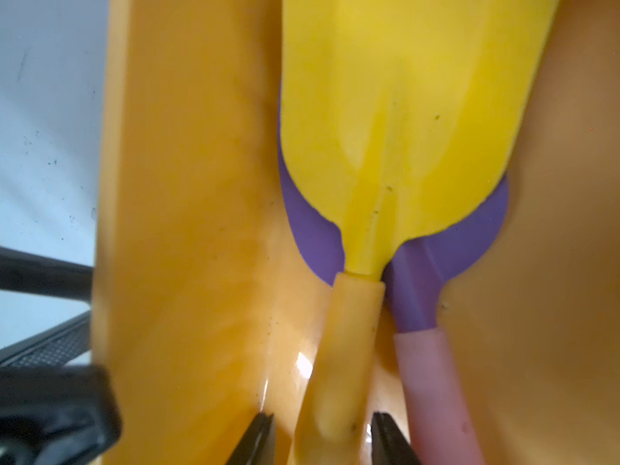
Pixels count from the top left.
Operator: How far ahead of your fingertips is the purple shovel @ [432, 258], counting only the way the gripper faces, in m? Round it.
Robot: Something like 0.02 metres.
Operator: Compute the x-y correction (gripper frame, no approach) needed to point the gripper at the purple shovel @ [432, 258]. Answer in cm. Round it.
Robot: The gripper should go 4 centimetres to the right and 5 centimetres up.
